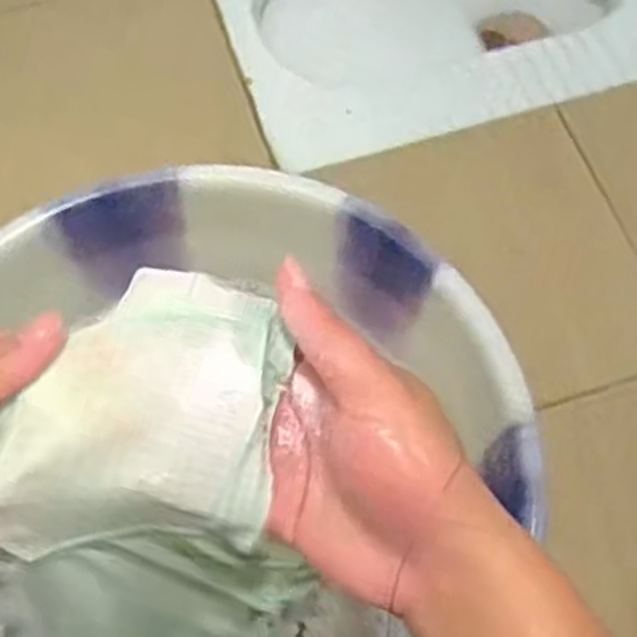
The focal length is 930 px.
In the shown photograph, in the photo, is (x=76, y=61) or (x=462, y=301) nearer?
(x=462, y=301)

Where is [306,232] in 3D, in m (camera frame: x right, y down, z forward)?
(-0.009, -0.065, 0.701)

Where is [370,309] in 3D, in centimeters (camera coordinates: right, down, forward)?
(3.9, -0.7, 69.8)

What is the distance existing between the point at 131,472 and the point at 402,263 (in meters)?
0.417

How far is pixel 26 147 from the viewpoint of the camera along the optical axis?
907mm

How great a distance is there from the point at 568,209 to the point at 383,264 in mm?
277

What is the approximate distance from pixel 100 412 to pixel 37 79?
734 mm

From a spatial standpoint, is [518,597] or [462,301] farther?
[462,301]

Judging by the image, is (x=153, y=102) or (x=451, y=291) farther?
(x=153, y=102)

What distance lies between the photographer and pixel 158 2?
0.982 meters

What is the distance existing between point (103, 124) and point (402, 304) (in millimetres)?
410

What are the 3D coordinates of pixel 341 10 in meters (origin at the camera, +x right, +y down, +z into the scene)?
(0.028, -0.368, 1.099)

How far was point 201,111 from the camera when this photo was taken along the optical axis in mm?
933

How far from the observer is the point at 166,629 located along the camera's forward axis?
405mm

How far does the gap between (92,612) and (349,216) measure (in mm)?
387

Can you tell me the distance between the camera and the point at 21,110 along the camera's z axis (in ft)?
3.036

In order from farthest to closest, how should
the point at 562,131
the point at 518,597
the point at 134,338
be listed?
the point at 562,131 > the point at 134,338 > the point at 518,597

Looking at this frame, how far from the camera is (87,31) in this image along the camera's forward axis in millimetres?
969

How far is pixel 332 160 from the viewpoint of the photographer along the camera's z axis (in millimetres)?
912

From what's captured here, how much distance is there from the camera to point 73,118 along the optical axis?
926 millimetres

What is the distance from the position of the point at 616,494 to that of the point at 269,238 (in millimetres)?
363

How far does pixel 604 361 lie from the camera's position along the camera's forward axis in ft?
2.718

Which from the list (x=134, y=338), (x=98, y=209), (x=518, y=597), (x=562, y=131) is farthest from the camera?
(x=562, y=131)
